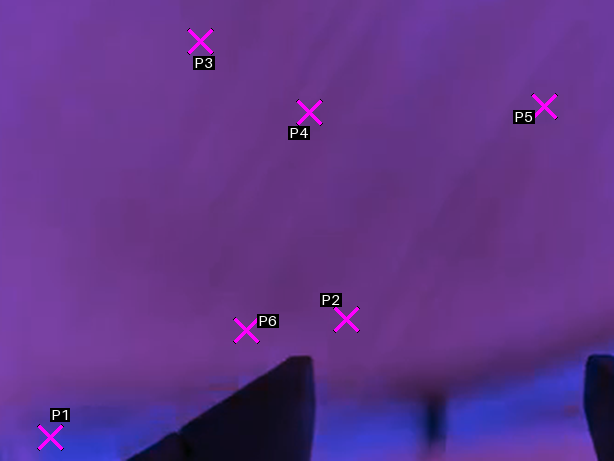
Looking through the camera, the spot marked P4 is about 4 inches away.
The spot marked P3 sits 4 inches from the camera.
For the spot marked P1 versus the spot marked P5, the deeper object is the spot marked P1.
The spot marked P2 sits 5 inches from the camera.
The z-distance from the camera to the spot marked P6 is 5 inches.
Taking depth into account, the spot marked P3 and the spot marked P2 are 2 inches apart.
